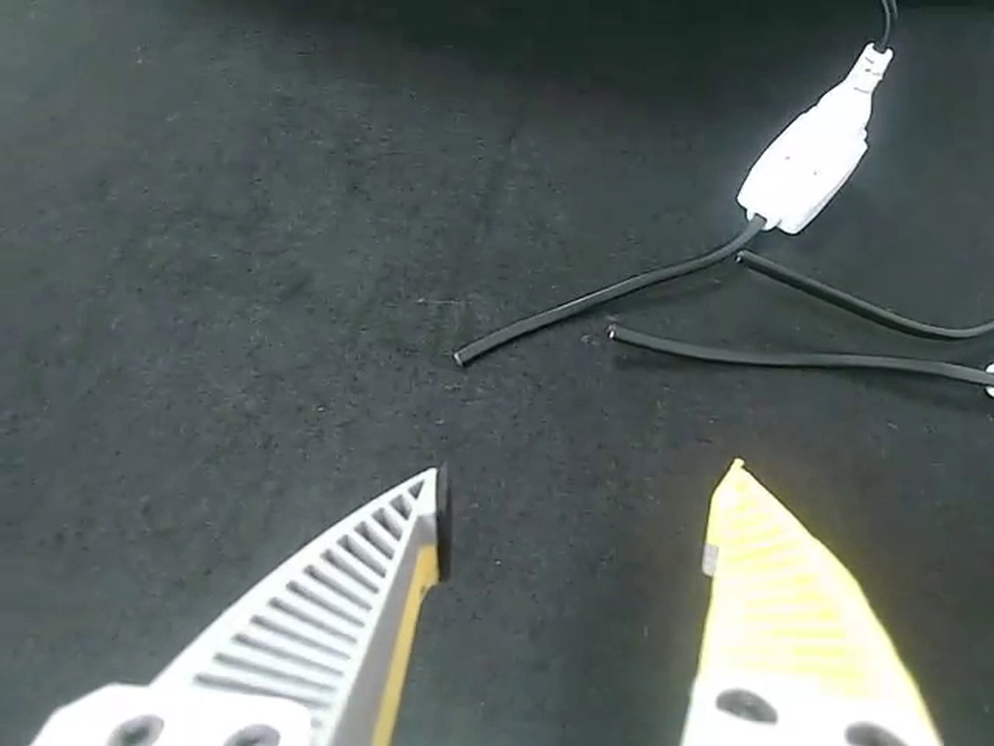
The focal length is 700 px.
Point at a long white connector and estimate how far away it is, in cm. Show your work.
Position in the image: (809, 162)
Endpoints: (800, 117), (857, 165)
Size in pixels = √((857 - 800)² + (165 - 117)²) = 75 px
Real size ≈ 2.8 cm
Depth = focal length × real size / size in pixels = 700 × 2.8 / 75 = 26.1 cm
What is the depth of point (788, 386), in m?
0.240
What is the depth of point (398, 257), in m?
0.257
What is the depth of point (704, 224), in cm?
27.3
